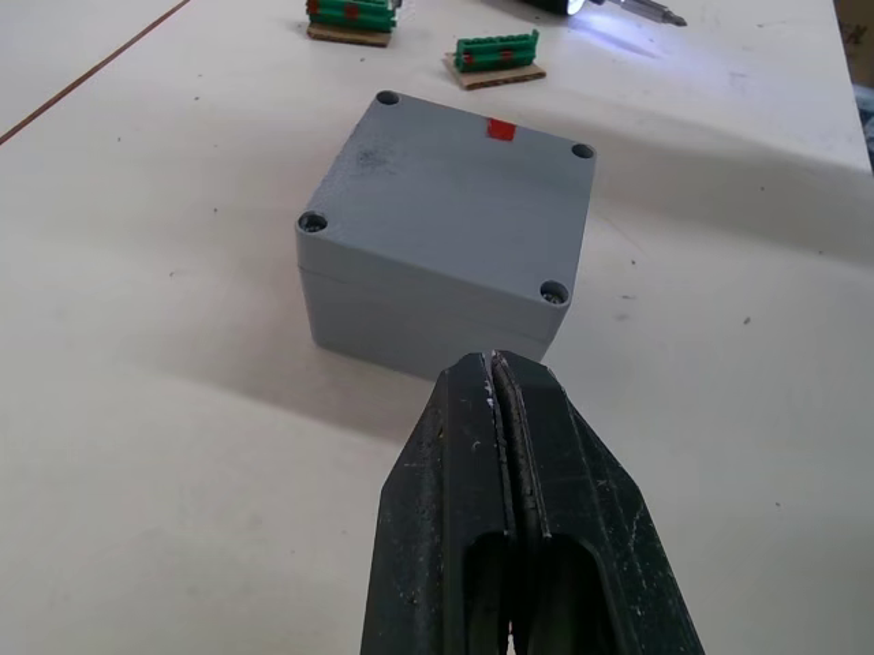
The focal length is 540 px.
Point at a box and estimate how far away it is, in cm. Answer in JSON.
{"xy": [425, 321], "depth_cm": 15.6}
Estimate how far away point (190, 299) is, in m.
0.192
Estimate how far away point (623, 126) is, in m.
0.290
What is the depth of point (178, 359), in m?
0.180
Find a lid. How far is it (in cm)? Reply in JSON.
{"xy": [451, 198], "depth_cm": 15.7}
